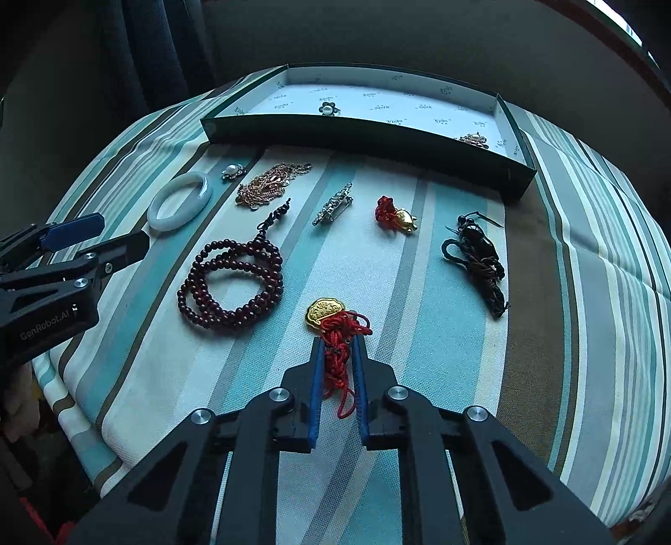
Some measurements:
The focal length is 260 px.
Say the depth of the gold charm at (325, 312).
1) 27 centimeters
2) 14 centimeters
2) 14 centimeters
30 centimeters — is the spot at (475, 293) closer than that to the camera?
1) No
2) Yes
2) Yes
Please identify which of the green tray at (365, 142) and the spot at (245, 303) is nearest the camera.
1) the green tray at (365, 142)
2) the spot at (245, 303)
2) the spot at (245, 303)
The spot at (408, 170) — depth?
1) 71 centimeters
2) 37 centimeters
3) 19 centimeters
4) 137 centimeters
3) 19 centimeters
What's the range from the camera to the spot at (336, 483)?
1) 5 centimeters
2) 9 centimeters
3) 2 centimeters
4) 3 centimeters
2) 9 centimeters
